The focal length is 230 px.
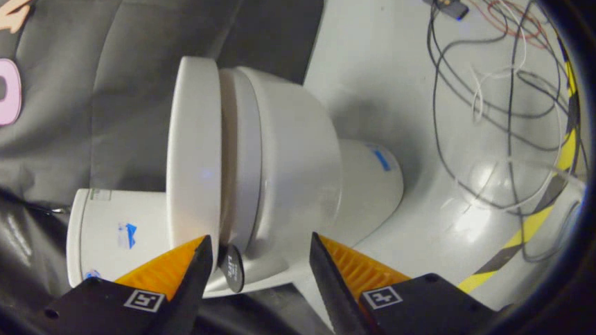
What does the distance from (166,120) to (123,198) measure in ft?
0.931

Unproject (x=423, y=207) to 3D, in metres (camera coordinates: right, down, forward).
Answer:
(0.206, 0.078, 0.327)

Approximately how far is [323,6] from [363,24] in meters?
0.254

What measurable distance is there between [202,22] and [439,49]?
55.9 centimetres

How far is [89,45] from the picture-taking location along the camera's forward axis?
0.996 ft

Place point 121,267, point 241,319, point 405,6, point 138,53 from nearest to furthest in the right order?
1. point 121,267
2. point 405,6
3. point 138,53
4. point 241,319

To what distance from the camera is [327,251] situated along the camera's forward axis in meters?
0.125

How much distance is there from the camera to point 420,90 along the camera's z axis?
0.337 metres

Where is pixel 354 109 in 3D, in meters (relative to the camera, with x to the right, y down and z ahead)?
(0.130, -0.146, 0.485)

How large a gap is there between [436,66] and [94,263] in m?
0.732

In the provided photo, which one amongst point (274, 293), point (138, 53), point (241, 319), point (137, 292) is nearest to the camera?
point (137, 292)

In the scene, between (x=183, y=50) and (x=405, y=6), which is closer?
(x=405, y=6)

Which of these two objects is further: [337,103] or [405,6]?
[337,103]

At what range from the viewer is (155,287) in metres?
0.072

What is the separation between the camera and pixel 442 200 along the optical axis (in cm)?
29.8

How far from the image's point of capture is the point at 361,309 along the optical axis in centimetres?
7.0

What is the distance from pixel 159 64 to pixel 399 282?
65.1 centimetres

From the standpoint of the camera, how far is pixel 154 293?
0.204 feet

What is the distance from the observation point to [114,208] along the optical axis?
0.365 m

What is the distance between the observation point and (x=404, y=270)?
1.078 ft

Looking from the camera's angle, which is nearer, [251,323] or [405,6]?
[405,6]

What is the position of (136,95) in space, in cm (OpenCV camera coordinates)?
(-42.4, -21.6, 46.2)

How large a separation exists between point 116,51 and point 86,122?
0.821 feet
